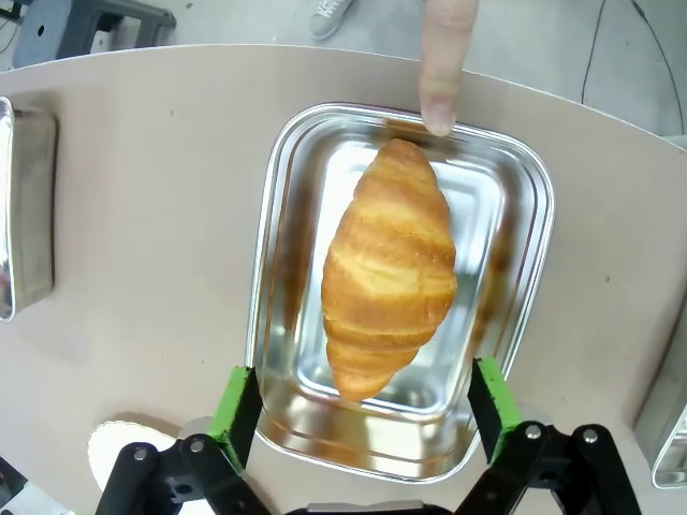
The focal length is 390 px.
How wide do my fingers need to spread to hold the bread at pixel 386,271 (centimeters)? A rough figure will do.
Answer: 6 cm
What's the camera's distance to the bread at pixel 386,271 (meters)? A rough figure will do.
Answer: 0.18 m
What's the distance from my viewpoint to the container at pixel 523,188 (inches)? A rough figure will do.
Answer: 7 in
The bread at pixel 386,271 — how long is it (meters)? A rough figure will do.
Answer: 0.12 m
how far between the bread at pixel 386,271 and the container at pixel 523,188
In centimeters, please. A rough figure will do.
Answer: 8 cm
